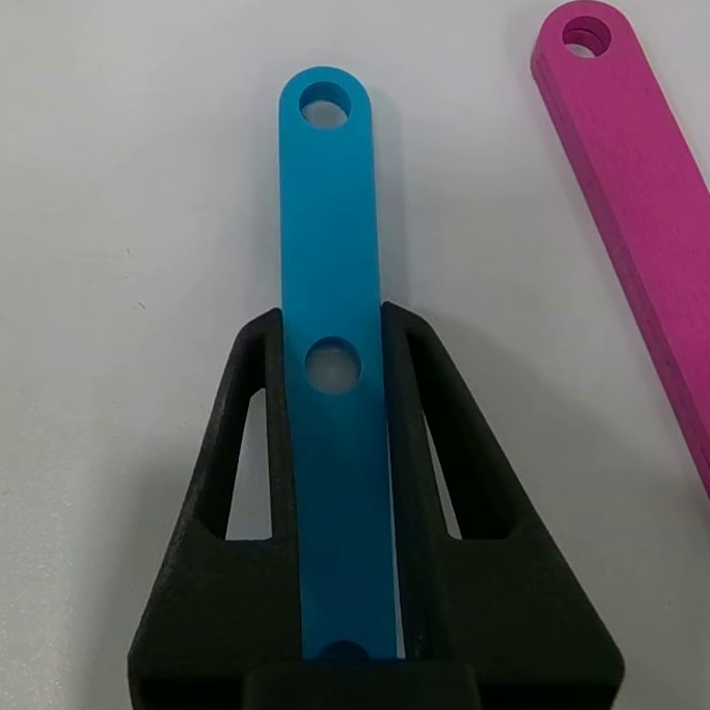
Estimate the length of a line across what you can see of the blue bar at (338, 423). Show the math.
Real size ≈ 10.4 cm
Opposite edges: (318, 66), (351, 644)
Size in pixels = √((351 − 318)² + (644 − 66)²) = 579 px
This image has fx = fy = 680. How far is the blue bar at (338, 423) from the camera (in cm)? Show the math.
Depth = focal length × real size ÷ size in pixels = 680 × 10.4 ÷ 579 = 12.2 cm
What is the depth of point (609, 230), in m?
0.12
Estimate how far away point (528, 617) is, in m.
0.07
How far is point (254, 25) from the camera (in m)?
0.14
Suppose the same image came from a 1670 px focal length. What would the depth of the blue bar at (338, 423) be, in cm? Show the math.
Depth = focal length × real size ÷ size in pixels = 1670 × 10.4 ÷ 579 = 30.0 cm
